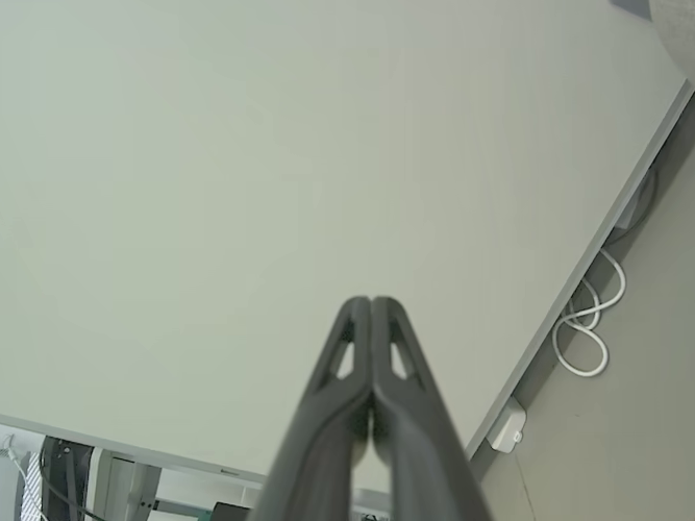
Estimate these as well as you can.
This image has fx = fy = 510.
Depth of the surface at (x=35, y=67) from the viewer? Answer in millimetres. 661 millimetres.
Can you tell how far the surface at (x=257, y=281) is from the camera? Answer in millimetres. Depth: 800 millimetres.
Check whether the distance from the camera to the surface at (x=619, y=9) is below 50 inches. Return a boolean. true
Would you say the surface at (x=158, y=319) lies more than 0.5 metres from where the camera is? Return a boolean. true
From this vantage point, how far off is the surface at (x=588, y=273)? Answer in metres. I'd estimate 0.877 metres.
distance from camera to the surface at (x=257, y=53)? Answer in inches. Close to 25.9 inches.
